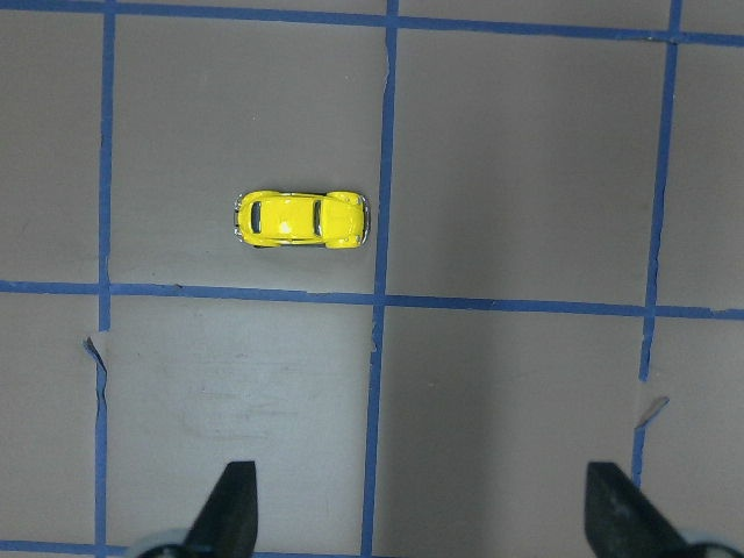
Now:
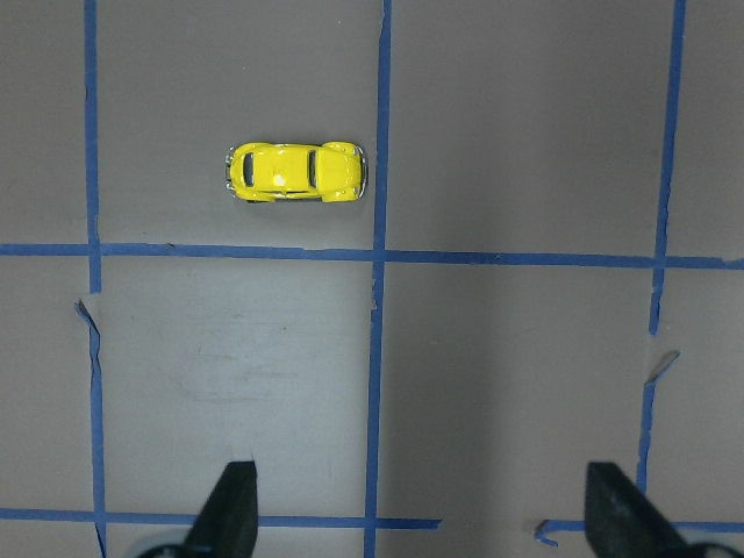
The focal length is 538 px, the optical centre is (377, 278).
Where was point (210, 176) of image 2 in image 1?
[219, 221]
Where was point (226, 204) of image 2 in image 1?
[233, 248]
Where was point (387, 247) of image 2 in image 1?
[387, 292]
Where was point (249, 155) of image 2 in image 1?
[257, 203]
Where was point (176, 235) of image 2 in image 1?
[183, 276]
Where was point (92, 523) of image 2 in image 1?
[92, 556]
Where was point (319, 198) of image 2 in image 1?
[323, 244]
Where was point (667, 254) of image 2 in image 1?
[657, 303]
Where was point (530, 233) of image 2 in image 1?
[526, 280]
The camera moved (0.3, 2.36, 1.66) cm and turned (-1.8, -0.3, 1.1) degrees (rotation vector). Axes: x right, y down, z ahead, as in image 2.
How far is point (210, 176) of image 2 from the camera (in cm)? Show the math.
In image 1: (219, 221)
Lens distortion: small
Without the rotation = (219, 221) rotated by (1.8, 0.3, -1.1) degrees = (220, 207)
Parallax in y = 207 − 176 = 31 px
Pixels from centre = 207 − 278 = -71 px
Depth = (focal length × move down − pixels from centre × move ahead) / parallax = (538 × 2.36 − (-71) × 1.66) / 31 = (1269.68 − (-117.86)) / 31 = 1387.54 / 31 = 44.8 cm
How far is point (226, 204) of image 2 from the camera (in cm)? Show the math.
In image 1: (233, 248)
Lens distortion: small
Without the rotation = (233, 248) rotated by (1.8, 0.3, -1.1) degrees = (235, 234)
Parallax in y = 234 − 204 = 30 px
Pixels from centre = 234 − 278 = -44 px
Depth = (focal length × move down − pixels from centre × move ahead) / parallax = (538 × 2.36 − (-44) × 1.66) / 30 = (1269.68 − (-73.04)) / 30 = 1342.72 / 30 = 44.8 cm
